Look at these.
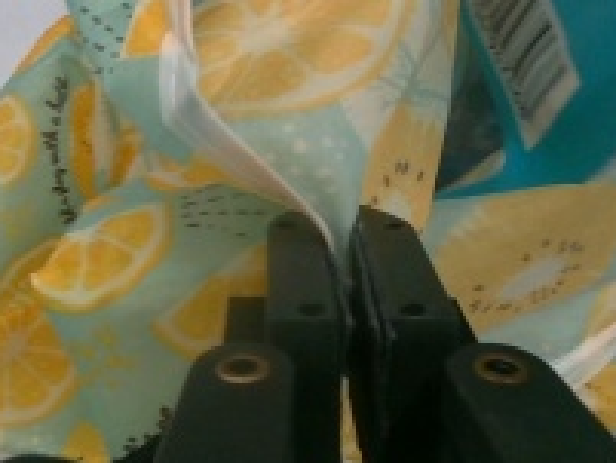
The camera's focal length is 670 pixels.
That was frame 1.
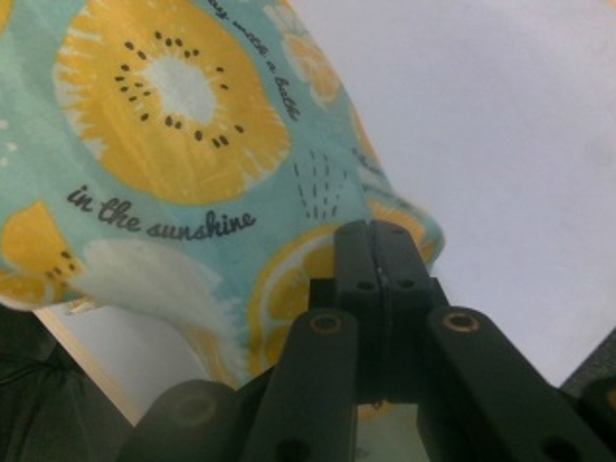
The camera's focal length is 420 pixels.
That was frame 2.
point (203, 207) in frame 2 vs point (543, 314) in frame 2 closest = Point (203, 207) in frame 2
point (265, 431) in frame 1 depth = 0.061 meters
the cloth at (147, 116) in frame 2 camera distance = 0.100 meters
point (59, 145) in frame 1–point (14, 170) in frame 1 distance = 0.016 meters
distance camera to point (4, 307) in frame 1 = 0.199 meters
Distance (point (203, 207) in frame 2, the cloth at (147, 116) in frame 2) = 0.024 meters
